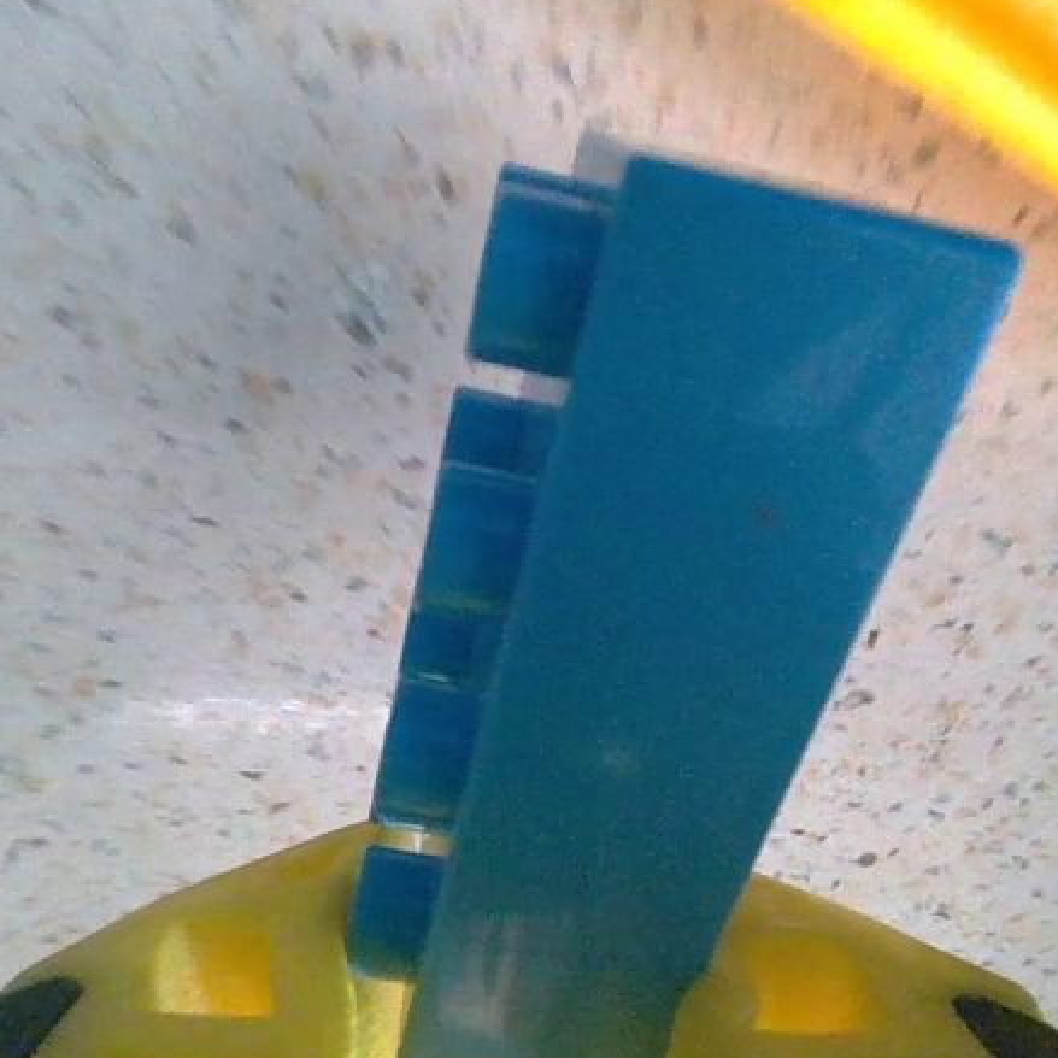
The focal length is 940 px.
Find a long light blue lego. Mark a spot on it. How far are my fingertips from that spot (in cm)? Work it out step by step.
Where the fingertips would meet: at (514, 890), depth ≈ 9.3 cm
Long light blue lego: at (659, 553), depth ≈ 5.7 cm
Forward = object depth - fingertip depth = 5.7 - 9.3 = -3.6 cm
Right of the fingertips ≈ 0.8 cm
Down from the fingertips ≈ -3.4 cm
Distance = √(forward² + right² + down²) = √((-3.6)² + 0.8² + (-3.4)²) = 5.0 cm
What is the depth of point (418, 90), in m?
0.121
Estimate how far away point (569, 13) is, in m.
0.120
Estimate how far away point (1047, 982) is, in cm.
20.0
